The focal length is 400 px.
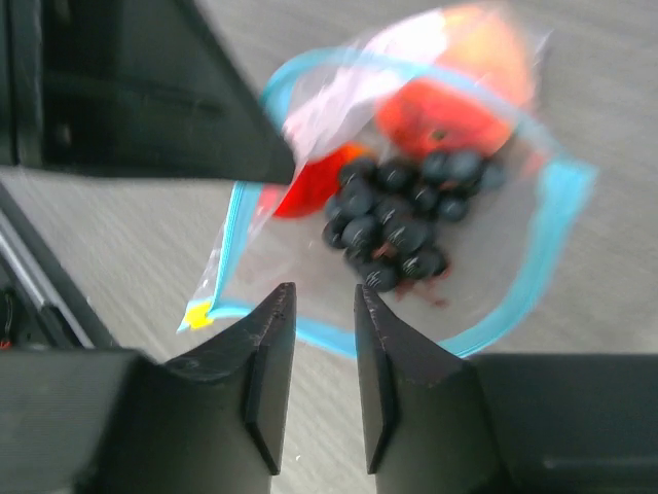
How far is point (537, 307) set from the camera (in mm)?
225

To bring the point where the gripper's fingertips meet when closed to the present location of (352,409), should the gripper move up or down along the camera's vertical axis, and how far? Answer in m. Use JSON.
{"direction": "down", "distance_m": 0.086}

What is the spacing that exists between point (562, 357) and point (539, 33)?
28.3 cm

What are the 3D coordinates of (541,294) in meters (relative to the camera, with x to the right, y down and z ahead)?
(0.118, 0.027, 0.225)

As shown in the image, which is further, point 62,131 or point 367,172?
point 367,172

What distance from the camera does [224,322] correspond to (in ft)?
1.012

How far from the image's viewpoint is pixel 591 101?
0.232 metres

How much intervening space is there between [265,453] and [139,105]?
0.320ft

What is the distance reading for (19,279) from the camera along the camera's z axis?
0.409 meters

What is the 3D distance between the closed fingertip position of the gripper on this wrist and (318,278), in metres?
0.134

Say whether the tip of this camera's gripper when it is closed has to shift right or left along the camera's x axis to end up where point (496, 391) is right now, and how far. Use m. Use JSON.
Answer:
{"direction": "right", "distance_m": 0.017}

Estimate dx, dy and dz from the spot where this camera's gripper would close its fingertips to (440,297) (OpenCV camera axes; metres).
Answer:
(0.070, 0.014, 0.097)

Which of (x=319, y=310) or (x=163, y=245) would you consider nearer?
(x=319, y=310)

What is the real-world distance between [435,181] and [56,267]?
1.266 feet

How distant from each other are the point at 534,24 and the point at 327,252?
19.9 cm

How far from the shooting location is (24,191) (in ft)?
1.483

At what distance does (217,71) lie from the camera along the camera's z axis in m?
0.119

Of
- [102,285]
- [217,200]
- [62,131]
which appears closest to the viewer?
[62,131]

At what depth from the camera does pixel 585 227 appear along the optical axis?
0.222 metres

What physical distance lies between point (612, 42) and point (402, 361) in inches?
10.22

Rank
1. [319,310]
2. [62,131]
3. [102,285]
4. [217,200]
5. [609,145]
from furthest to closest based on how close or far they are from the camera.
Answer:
[102,285], [217,200], [319,310], [609,145], [62,131]

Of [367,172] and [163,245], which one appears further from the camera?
[163,245]

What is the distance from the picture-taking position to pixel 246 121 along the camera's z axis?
0.131 metres

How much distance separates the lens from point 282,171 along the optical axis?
0.480ft

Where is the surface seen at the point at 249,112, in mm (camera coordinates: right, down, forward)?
(-26, -43, 130)

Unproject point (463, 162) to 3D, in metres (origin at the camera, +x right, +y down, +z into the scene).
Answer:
(0.070, -0.045, 0.212)

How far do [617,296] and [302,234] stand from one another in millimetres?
194
